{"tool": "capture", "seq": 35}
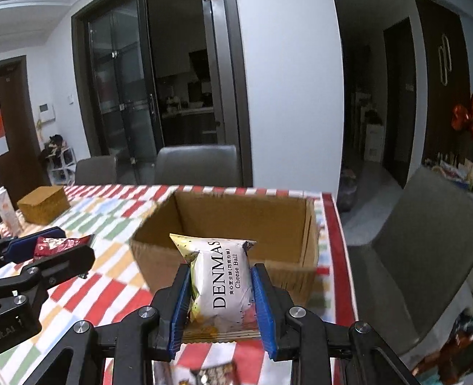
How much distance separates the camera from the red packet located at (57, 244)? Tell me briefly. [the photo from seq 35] Somewhere near 11.6 cm.
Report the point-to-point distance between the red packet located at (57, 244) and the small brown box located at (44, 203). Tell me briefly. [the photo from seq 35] Roughly 73.8 cm.
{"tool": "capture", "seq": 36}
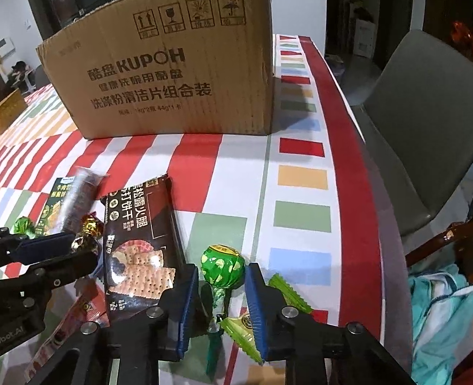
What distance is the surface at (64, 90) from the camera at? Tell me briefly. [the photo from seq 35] The surface at (64, 90) sits about 157.7 cm away.
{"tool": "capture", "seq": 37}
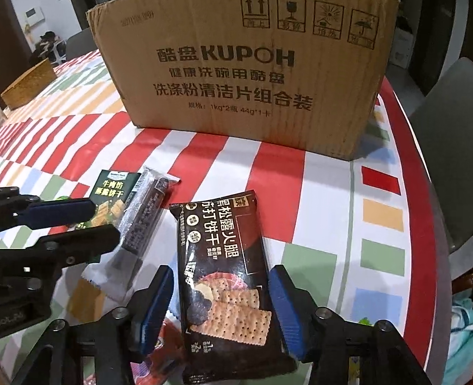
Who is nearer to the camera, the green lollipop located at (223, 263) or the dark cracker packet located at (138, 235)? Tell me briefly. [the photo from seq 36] The green lollipop is nearer the lens.
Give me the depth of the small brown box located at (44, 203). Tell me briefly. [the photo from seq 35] I'd estimate 58.7 cm.
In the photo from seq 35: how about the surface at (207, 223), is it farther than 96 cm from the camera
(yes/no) No.
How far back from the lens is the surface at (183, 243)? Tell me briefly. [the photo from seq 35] Maybe 11.1 cm.
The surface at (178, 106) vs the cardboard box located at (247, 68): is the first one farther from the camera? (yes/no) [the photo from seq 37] Yes.
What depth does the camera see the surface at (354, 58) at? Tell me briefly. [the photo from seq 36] It's 238.1 cm away.
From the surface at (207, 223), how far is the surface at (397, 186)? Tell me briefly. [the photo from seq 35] Just about 283.8 cm.
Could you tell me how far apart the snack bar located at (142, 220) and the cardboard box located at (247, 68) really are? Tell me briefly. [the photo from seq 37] Straight line: 13.2 cm.
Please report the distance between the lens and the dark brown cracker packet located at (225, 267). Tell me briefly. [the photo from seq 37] It's 12.3 cm away.
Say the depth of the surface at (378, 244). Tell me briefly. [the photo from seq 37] It's 13.8 cm away.
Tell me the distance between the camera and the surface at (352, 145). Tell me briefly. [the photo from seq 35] 354.6 cm or so.
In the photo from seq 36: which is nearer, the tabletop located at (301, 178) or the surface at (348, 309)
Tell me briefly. The surface at (348, 309).
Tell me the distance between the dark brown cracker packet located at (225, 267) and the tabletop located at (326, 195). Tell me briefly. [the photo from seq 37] It's about 9.7 cm.
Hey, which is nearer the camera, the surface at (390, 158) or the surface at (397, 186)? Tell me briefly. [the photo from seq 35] The surface at (397, 186), I think.
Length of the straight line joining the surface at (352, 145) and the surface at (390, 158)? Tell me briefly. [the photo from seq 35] 94.0 cm or so.
